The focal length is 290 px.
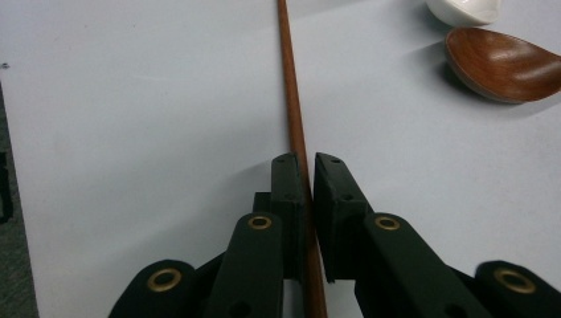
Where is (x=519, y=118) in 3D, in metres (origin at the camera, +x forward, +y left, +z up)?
(0.143, -0.120, 0.020)

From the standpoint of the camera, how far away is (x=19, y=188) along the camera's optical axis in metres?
0.11

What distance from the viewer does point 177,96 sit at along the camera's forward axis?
5.22 inches

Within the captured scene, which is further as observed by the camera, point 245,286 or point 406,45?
point 406,45

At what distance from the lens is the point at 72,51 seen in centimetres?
13.8

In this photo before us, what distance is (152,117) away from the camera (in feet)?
0.42

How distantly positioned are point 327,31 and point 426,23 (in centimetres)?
6.0

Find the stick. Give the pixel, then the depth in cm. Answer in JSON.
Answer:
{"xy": [293, 100], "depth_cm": 13.4}

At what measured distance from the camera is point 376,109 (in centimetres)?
13.9

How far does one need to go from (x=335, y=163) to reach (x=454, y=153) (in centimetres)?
7.4

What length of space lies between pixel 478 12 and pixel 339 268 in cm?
16.4

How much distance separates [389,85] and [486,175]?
0.06 meters

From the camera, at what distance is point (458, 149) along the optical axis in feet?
0.44

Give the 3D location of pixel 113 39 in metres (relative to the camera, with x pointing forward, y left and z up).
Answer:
(0.143, 0.084, 0.060)

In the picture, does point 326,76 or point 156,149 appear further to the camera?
point 326,76

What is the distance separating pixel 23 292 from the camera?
0.10 metres

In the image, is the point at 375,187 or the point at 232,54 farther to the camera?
the point at 232,54

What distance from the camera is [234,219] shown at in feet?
0.37
